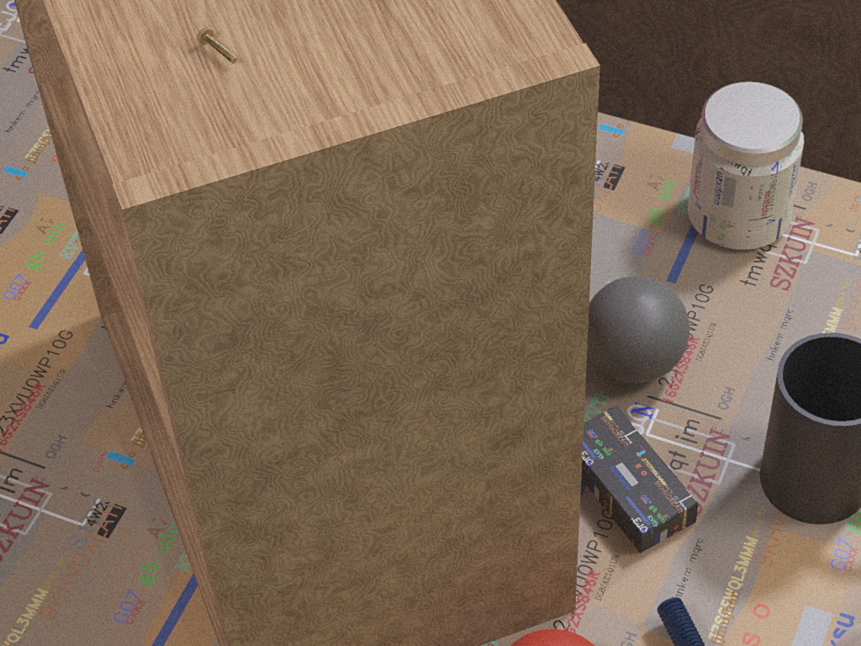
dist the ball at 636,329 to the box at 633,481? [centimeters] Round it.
around 9 centimeters

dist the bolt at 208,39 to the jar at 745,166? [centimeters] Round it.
around 52 centimeters

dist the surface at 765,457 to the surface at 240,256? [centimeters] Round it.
around 47 centimeters

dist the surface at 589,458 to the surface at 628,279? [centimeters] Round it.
around 12 centimeters

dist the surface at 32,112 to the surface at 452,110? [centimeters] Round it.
around 69 centimeters

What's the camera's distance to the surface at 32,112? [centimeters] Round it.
around 137 centimeters

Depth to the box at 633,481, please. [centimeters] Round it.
around 113 centimeters

